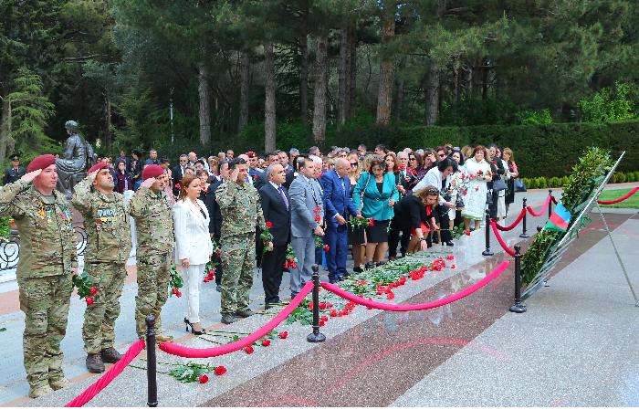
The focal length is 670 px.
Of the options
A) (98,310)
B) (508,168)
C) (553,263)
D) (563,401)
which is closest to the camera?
(563,401)

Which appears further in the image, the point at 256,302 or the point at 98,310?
the point at 256,302

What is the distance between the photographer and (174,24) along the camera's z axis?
2825 cm

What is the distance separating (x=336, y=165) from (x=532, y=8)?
64.0 ft

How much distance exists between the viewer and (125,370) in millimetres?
5945

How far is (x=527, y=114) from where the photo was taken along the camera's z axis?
29.4 meters

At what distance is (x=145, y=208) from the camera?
23.2ft

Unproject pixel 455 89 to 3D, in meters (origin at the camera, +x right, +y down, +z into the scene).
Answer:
(7.83, -6.94, 38.62)

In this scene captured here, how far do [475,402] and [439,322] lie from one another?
233 cm

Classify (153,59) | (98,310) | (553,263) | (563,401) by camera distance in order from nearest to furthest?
1. (563,401)
2. (98,310)
3. (553,263)
4. (153,59)

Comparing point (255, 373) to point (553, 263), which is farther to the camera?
point (553, 263)

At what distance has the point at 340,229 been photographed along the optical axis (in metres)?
10.2

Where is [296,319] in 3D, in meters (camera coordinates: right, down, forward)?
(-0.26, 1.23, 7.62)

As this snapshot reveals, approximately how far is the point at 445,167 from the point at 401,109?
30.3m

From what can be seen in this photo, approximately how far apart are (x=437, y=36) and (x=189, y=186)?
16.2 metres

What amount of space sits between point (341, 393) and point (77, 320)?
171 inches

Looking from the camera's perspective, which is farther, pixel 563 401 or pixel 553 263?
pixel 553 263

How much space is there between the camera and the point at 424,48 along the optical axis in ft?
78.1

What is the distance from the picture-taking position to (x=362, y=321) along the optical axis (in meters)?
7.68

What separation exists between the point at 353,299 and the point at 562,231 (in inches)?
130

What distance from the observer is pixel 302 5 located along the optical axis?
1035 inches

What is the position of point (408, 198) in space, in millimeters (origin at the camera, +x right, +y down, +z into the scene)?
(1437, -184, 10875)

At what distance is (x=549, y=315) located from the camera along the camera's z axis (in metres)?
7.98
